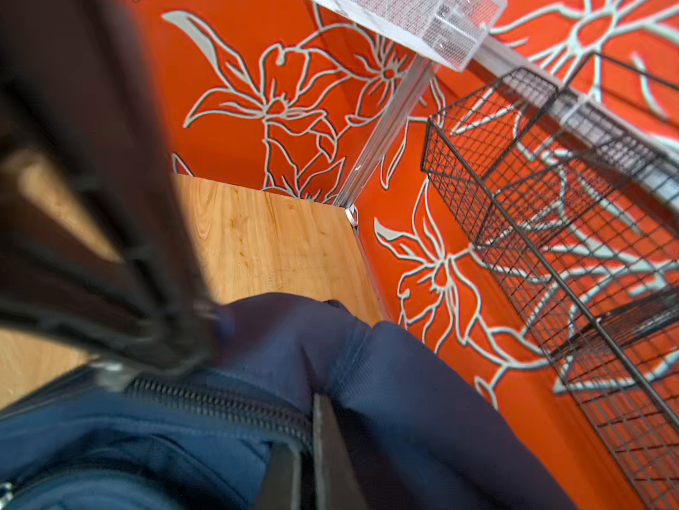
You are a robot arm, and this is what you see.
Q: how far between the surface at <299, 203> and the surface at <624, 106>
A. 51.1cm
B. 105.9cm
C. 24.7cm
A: A.
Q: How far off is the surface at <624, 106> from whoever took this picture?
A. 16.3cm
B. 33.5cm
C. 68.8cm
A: B.
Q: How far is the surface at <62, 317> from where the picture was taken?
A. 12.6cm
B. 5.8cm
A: B.
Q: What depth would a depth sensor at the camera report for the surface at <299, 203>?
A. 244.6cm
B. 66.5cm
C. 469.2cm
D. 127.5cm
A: B.
